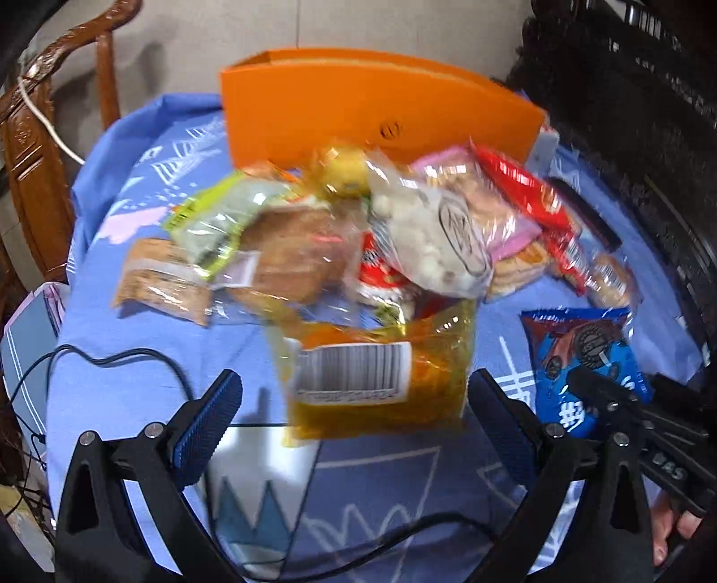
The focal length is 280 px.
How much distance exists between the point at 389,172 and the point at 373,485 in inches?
6.50

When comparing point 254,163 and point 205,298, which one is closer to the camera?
point 205,298

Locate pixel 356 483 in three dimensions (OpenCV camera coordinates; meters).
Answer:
(0.001, 0.094, 0.115)

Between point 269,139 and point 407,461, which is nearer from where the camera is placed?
point 407,461

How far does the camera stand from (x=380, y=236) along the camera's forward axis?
6.22 inches

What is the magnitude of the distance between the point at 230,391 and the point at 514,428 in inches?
4.06

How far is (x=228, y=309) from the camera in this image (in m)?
0.164

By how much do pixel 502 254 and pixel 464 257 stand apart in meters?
0.080

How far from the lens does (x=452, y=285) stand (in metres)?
0.123

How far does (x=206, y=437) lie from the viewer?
0.244 ft

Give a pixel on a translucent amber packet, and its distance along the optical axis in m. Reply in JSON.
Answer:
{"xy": [377, 372], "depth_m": 0.100}

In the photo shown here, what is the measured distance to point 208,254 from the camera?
137 mm

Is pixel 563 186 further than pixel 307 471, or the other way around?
pixel 563 186

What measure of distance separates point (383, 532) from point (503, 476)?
7.4cm

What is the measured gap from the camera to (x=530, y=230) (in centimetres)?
18.1

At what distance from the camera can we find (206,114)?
1.230 feet

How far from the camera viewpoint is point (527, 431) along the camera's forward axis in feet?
0.210

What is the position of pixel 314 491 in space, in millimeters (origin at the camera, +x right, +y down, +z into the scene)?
(-20, 97, 111)
